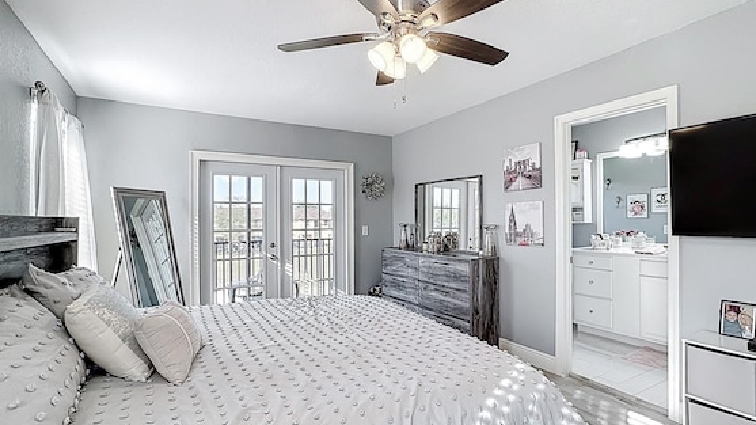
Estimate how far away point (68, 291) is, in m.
1.606
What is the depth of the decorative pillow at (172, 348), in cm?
149.2
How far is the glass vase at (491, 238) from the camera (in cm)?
388.9
